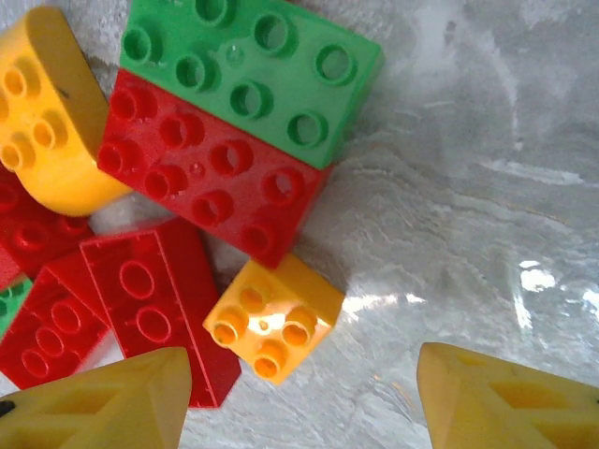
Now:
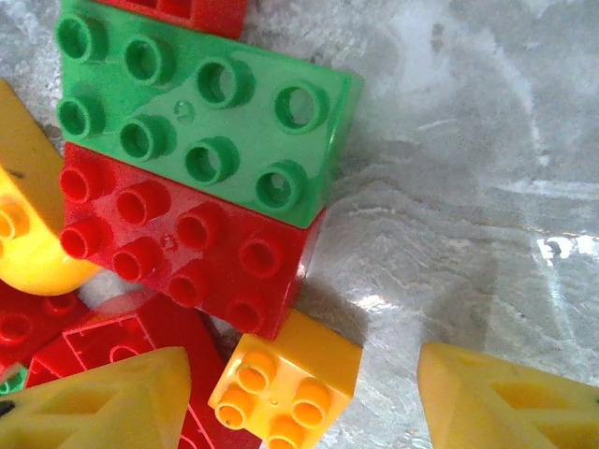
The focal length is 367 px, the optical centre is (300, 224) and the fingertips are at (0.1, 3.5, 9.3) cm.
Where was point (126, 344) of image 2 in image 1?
[140, 261]
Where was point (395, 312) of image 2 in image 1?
[378, 265]
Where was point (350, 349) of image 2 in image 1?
[335, 292]
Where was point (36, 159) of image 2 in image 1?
[79, 83]
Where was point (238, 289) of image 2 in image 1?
[253, 215]
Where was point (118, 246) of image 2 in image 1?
[152, 165]
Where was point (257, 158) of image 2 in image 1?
[292, 102]
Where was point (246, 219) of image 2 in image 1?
[271, 155]
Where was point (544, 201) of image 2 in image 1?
[514, 180]
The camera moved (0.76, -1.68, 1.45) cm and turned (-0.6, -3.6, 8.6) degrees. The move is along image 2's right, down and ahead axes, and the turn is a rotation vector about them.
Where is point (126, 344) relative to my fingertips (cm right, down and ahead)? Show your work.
Match in image 1: (140, 261)
Lens distortion: small
Without the rotation = (140, 261) rotated by (0.6, 3.6, -8.6) degrees = (174, 277)
Parallax in y = 277 - 344 = -67 px
Pixels from centre = 277 - 224 = 53 px
Depth = (focal length × move down - pixels from centre × move ahead) / parallax = (367 × (-1.68) - 53 × 1.45) / (-67) = (-616.56 - 76.85) / (-67) = -693.41 / (-67) = 10.3 cm
Right of the camera = (x - centre x) × depth / focal length = (126 - 300) × 10.3 / 367 = -4.9 cm
Down from the camera = (y - centre y) × depth / focal length = (344 - 224) × 10.3 / 367 = 3.4 cm
Offset = (right, down, depth) - fingertips = (-4.9, 3.4, 10.3) - (0.1, 3.5, 9.3) = (-5.0, -0.1, 1.0) cm
Between the fingers? no
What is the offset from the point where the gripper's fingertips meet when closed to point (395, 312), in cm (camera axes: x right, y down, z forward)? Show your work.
Match in image 1: (378, 265)
Lens distortion: small
Without the rotation = (378, 265) rotated by (0.6, 3.6, -8.6) degrees = (407, 248)
Parallax in y = 248 - 312 = -64 px
Pixels from centre = 248 - 224 = 24 px
Depth = (focal length × move down - pixels from centre × move ahead) / parallax = (367 × (-1.68) - 24 × 1.45) / (-64) = (-616.56 - 34.8) / (-64) = -651.36 / (-64) = 10.2 cm
Right of the camera = (x - centre x) × depth / focal length = (395 - 300) × 10.2 / 367 = 2.6 cm
Down from the camera = (y - centre y) × depth / focal length = (312 - 224) × 10.2 / 367 = 2.4 cm
Offset = (right, down, depth) - fingertips = (2.6, 2.4, 10.2) - (0.1, 3.5, 9.3) = (2.5, -1.1, 0.9) cm
Between the fingers? maybe
